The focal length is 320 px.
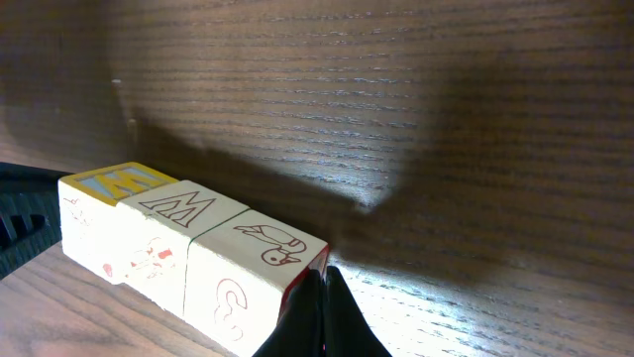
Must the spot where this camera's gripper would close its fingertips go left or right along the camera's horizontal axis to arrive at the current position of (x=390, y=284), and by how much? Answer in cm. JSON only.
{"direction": "right", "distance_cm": 2.5}

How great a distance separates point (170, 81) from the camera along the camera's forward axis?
4.81 inches

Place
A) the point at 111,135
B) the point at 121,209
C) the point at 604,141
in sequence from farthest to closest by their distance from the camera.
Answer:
the point at 111,135
the point at 121,209
the point at 604,141

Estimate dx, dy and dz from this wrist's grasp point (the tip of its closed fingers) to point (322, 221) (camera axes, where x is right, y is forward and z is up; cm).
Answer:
(0.3, 1.2, 2.0)

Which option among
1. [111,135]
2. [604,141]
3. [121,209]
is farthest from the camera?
[111,135]

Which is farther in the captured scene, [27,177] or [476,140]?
[27,177]

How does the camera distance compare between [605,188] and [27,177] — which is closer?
[605,188]

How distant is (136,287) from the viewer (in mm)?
101

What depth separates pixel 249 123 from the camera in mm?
112

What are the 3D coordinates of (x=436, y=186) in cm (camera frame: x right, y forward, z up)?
(3.5, 9.2, -0.3)

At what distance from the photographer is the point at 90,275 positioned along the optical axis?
16.4cm

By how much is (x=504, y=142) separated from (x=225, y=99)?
89mm

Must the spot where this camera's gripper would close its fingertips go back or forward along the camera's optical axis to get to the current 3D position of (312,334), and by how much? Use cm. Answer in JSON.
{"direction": "back", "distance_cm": 3.4}

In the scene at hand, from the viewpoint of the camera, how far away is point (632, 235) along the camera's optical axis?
0.250 ft

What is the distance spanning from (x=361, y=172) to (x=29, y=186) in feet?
0.370

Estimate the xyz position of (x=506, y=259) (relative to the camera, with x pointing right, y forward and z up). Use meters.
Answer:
(0.053, 0.088, -0.023)

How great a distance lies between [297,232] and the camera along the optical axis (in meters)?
0.103

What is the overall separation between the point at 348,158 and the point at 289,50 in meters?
0.039

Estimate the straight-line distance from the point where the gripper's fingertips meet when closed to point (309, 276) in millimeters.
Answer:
13

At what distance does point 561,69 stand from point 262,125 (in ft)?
0.277

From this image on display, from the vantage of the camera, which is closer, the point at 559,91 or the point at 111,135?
the point at 559,91

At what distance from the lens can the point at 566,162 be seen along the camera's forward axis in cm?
7.9

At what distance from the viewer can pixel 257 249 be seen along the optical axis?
90 millimetres

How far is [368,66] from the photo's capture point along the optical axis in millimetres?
93

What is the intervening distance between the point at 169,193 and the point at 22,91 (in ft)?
0.391

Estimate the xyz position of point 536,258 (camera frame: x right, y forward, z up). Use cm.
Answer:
(5.9, 8.5, -2.2)

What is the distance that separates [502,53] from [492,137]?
0.021 meters
